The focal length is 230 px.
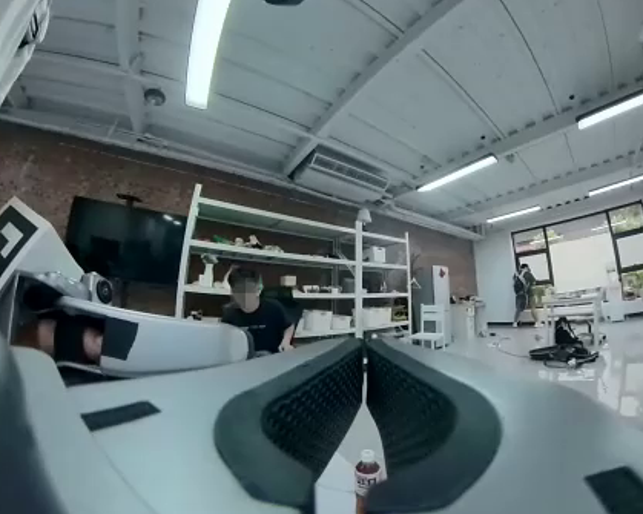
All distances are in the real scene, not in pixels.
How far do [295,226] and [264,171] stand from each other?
0.972 meters

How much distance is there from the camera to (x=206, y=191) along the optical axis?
2839 millimetres

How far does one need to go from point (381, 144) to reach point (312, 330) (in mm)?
2466

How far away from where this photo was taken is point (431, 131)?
228.5cm

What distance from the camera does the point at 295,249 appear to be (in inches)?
131.63

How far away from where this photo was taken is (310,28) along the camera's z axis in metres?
1.272

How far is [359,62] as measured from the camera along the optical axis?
153.8 centimetres

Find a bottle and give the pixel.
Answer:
(367, 471)

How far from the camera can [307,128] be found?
2.505 m

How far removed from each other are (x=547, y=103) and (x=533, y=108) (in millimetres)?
167

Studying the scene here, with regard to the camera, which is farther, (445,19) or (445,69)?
(445,69)

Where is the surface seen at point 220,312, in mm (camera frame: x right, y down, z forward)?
(-1199, 662, 2707)

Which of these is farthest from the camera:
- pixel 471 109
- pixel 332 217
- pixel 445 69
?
pixel 332 217

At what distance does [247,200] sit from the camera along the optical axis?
308.9 centimetres

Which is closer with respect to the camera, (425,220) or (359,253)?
(359,253)

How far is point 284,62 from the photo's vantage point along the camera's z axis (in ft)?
5.303

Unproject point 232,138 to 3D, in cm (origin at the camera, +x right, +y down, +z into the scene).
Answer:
(-122.9, -151.6, 278.5)

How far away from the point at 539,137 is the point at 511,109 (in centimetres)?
51.7
